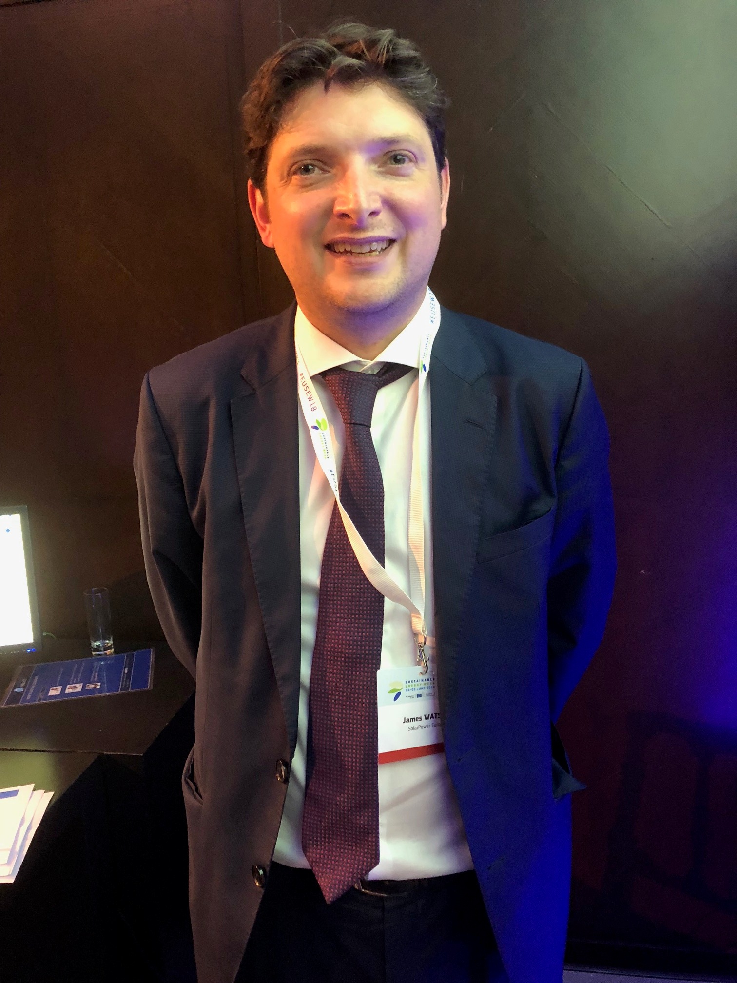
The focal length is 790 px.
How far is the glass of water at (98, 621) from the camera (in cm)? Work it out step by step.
Edges: (95, 587), (101, 655)
Real span ≈ 15.9 cm
Span in the image = √((101 − 95)² + (655 − 587)²) = 68 px
Depth = focal length × real span ÷ span in the image = 790 × 15.9 ÷ 68 = 184.7 cm
